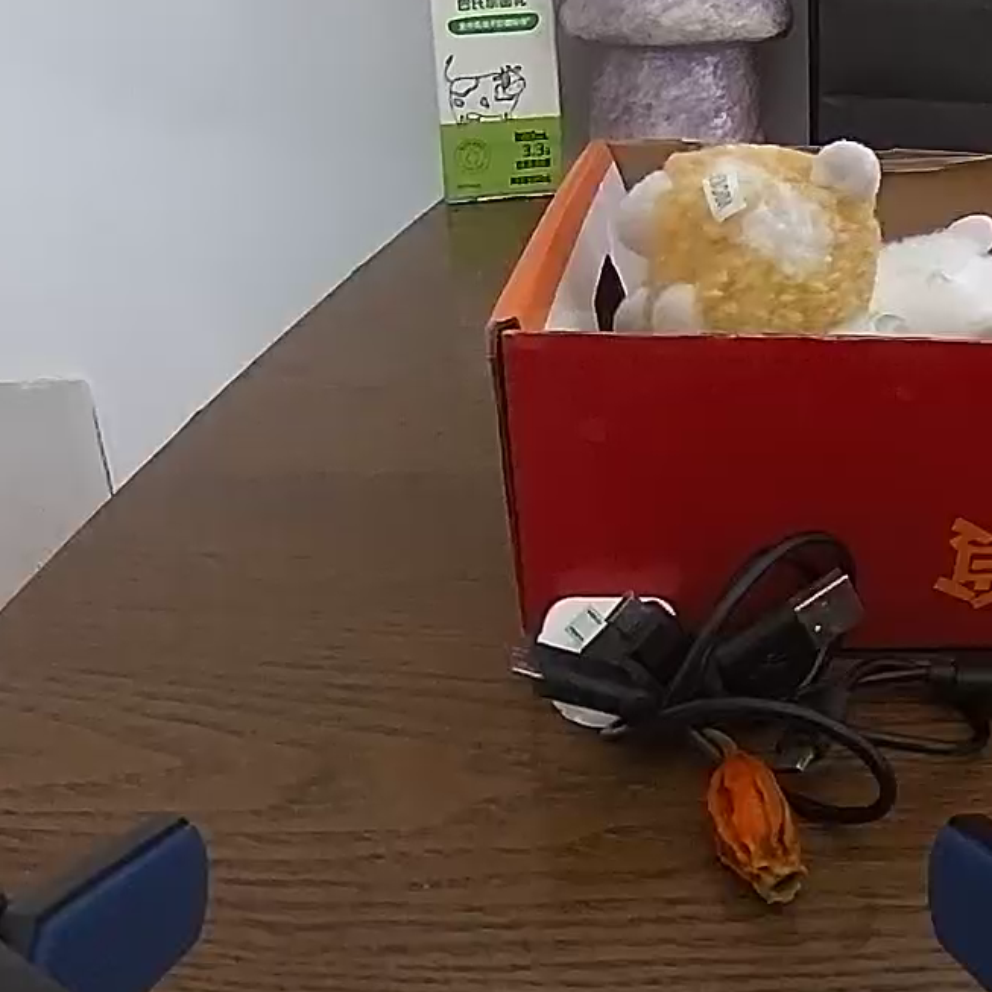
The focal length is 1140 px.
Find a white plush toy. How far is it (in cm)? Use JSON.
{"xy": [938, 286], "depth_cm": 29.4}
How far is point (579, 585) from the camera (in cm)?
23.6
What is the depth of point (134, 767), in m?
0.218
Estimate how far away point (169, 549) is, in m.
0.301
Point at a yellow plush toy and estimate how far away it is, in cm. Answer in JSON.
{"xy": [751, 239], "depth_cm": 24.1}
